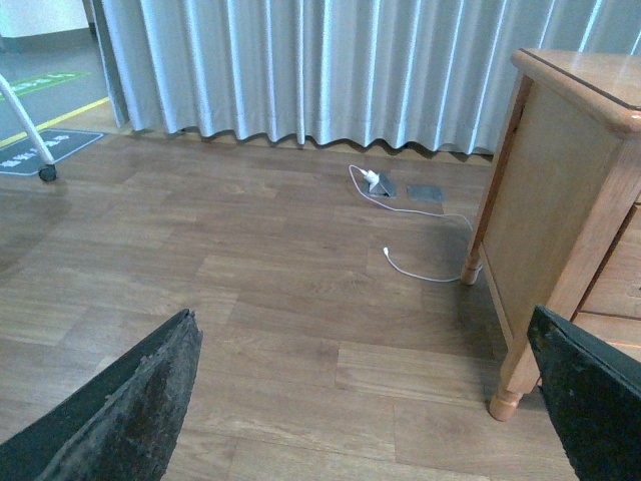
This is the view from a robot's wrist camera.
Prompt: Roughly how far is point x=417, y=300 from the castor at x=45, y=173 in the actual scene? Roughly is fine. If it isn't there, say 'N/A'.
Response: 51 inches

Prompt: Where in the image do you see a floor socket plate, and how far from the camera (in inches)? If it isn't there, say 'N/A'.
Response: x=424, y=190, 57 inches

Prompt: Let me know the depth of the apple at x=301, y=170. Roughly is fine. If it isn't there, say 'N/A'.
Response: N/A

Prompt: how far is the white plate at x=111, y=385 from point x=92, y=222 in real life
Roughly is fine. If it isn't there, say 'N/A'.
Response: N/A

